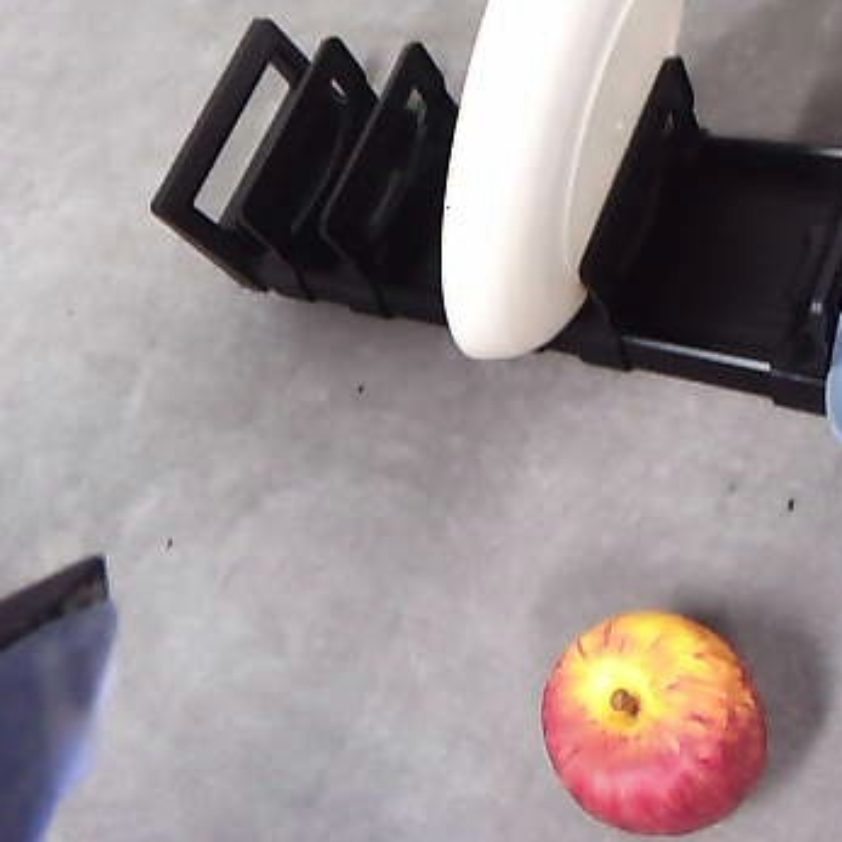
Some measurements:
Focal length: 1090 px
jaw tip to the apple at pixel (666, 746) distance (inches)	2
